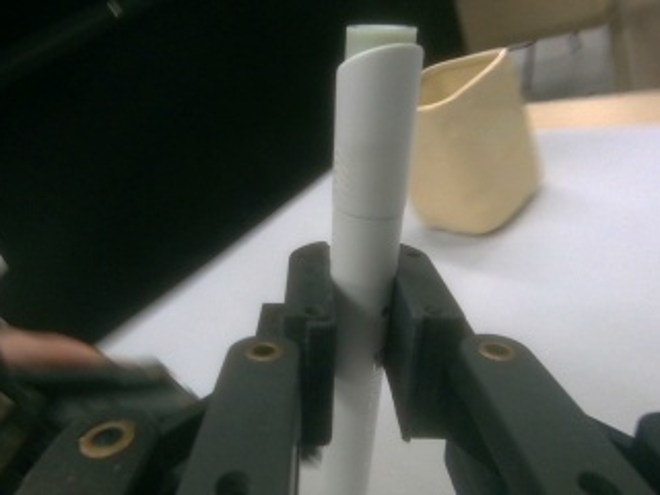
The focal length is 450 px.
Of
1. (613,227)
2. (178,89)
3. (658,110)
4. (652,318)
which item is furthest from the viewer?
(178,89)

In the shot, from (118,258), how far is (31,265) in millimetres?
106

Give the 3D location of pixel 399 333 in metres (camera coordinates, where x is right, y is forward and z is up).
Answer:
(0.013, 0.083, -0.016)

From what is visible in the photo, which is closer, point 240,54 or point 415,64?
point 415,64

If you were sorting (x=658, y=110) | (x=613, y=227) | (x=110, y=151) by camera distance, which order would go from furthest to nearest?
1. (x=110, y=151)
2. (x=658, y=110)
3. (x=613, y=227)

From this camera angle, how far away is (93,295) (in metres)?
0.61

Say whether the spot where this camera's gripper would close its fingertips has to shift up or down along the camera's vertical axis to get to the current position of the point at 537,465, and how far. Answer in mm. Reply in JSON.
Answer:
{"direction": "down", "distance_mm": 17}

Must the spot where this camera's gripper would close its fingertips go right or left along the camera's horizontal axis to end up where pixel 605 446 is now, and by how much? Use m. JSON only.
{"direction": "right", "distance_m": 0.026}

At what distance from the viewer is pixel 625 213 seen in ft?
0.96

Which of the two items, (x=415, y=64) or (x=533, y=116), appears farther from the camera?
(x=533, y=116)

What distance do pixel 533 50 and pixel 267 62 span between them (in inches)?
89.85

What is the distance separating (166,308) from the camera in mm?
494

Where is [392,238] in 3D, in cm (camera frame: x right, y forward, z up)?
(1.1, 8.2, 0.2)

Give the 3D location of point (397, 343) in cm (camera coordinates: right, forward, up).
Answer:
(1.2, 8.3, -1.8)

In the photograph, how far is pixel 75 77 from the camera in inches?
23.38

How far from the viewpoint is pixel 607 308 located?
24.4 cm

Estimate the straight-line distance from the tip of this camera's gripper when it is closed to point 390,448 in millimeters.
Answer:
160

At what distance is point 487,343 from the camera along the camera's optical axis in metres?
0.07

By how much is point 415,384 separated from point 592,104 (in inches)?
19.84

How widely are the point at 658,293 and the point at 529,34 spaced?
1.83 meters

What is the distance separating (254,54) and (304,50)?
0.09m

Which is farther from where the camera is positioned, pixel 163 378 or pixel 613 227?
pixel 613 227

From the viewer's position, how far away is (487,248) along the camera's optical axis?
1.081ft

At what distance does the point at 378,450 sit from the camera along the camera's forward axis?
23.8cm

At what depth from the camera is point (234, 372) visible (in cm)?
6.4

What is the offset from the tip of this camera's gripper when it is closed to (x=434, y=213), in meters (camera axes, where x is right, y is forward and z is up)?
(0.077, 0.241, 0.033)

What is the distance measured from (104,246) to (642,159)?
0.61 m
